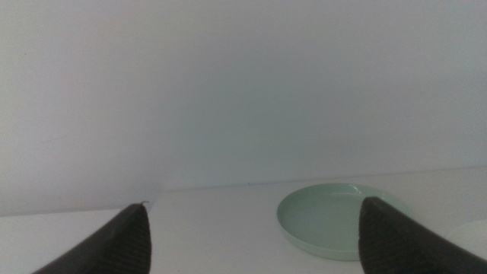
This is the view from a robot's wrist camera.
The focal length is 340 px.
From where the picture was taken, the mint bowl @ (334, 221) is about 50.6 cm away.
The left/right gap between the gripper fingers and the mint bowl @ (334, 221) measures 13.0 cm to the right.
